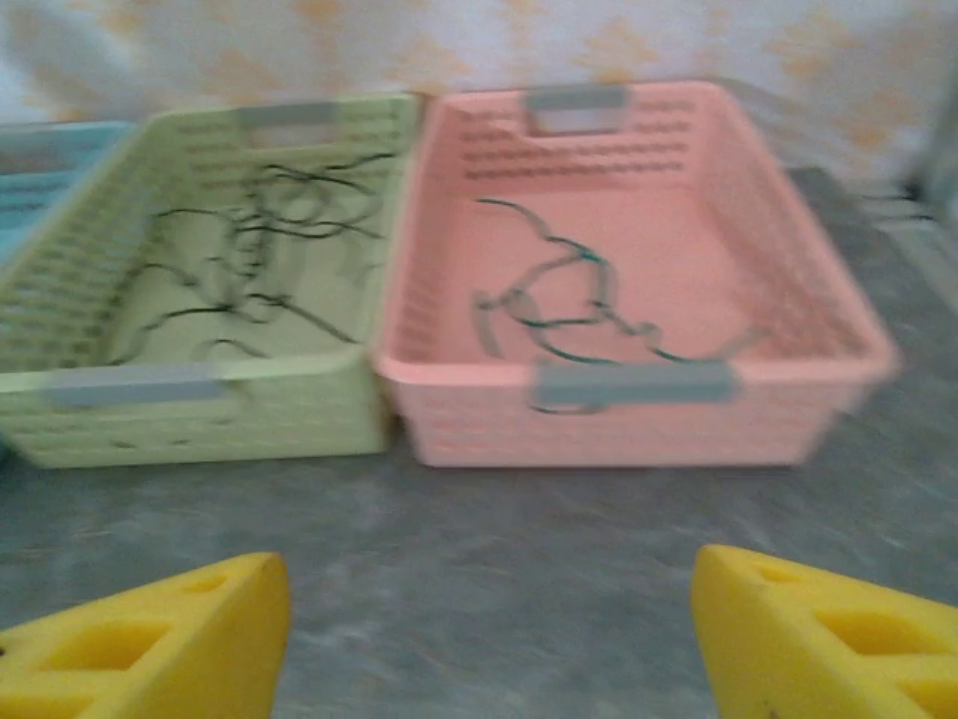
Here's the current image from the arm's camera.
**How broad is the pink basket at pixel 720,253?**
Approx. 20.9 cm

**Of the green basket at pixel 81,298 and the blue basket at pixel 45,158, which is a longer way from the camera?**
The blue basket

**What distance separates the pink basket at pixel 720,253 from the blue basket at pixel 45,158?**
Approx. 52.0 cm

